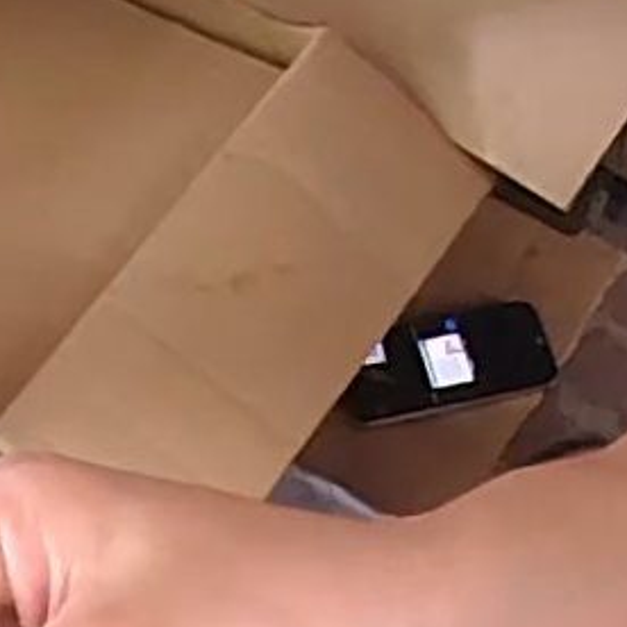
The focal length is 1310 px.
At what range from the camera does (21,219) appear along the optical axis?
84.2 cm

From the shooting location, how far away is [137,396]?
0.715 metres

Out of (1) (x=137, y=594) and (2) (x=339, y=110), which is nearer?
(1) (x=137, y=594)

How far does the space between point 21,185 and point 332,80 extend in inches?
8.69

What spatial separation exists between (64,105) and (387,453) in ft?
1.014

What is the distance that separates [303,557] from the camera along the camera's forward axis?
10.34 inches

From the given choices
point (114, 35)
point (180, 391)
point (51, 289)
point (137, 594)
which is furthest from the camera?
point (114, 35)

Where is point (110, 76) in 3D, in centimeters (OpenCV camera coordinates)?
(-13.3, -15.6, 89.2)

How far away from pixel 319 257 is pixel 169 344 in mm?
96

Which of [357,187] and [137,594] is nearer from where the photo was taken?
[137,594]

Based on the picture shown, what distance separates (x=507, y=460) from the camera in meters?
0.876

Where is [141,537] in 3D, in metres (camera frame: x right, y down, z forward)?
(-0.033, 0.044, 0.261)

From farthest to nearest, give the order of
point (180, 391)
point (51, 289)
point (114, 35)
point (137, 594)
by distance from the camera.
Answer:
point (114, 35), point (51, 289), point (180, 391), point (137, 594)

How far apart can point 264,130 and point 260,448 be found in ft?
0.590

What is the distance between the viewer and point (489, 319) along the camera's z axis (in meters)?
0.904

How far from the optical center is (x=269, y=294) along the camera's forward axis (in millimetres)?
736

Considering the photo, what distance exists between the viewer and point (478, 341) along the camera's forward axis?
89.1cm

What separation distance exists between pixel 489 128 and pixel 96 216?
0.822 feet

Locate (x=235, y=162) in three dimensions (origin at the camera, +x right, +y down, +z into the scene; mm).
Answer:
(-43, -84, 749)

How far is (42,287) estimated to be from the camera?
2.667ft

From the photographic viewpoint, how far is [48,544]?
264 mm

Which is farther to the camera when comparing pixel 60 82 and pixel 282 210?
pixel 60 82

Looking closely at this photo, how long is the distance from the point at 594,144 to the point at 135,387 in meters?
0.291
